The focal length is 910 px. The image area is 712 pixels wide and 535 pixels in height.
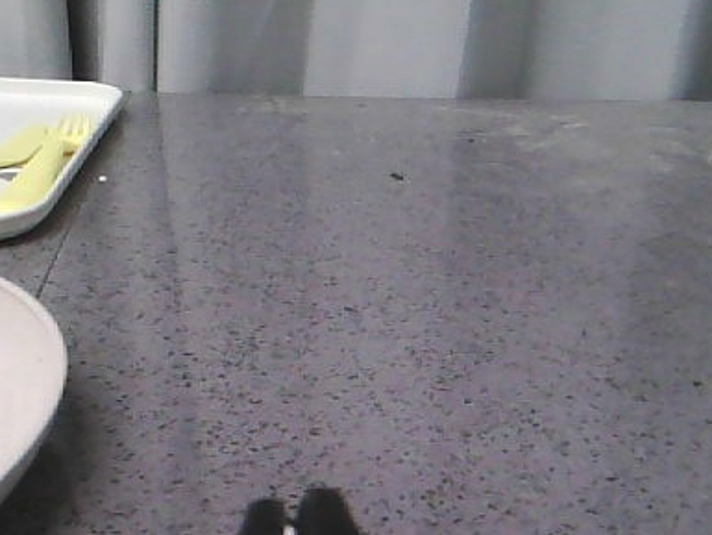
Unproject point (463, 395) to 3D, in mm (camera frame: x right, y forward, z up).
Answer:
(36, 305, -43)

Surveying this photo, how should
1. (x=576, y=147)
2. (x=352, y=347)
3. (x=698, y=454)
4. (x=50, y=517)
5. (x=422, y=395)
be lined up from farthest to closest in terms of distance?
(x=576, y=147) > (x=352, y=347) > (x=422, y=395) > (x=698, y=454) > (x=50, y=517)

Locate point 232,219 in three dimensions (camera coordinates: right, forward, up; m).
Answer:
(-0.061, 0.443, 0.024)

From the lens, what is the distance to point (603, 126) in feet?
2.130

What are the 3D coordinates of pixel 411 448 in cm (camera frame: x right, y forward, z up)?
(1.7, 27.3, -5.5)

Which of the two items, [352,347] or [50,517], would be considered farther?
[352,347]

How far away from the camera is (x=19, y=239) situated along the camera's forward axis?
0.401 m

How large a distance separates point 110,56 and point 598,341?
46.0 cm

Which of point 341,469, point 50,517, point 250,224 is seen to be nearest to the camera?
point 50,517

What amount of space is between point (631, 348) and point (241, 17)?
443 mm

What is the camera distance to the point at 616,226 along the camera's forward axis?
1.527ft

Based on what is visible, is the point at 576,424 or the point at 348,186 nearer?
the point at 576,424

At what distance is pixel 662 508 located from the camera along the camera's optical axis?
25.7 centimetres

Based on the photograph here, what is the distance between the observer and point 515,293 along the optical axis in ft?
1.260

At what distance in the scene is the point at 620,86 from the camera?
29.18 inches

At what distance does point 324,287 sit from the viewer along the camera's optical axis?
377 millimetres

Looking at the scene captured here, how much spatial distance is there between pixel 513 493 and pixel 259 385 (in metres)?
0.091

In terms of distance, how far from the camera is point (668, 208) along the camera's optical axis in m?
0.497

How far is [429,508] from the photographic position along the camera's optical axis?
0.814 feet

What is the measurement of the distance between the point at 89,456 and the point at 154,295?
11.0 centimetres

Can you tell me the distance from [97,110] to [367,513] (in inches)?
16.90

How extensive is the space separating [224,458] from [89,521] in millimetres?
44

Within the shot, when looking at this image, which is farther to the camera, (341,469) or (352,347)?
(352,347)
